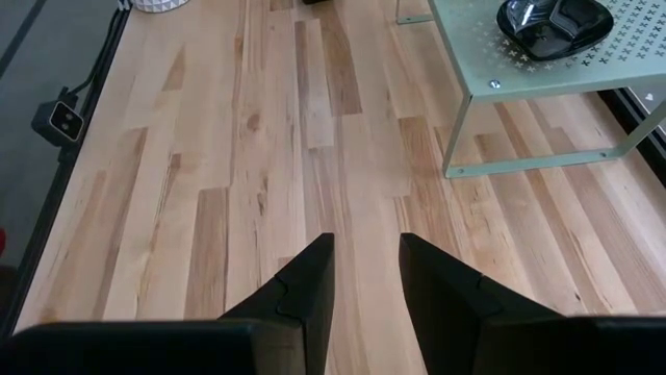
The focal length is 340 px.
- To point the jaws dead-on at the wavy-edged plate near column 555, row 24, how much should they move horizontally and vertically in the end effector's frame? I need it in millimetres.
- 175 mm right and 86 mm up
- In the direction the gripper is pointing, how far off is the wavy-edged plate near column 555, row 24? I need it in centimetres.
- 22.5 cm
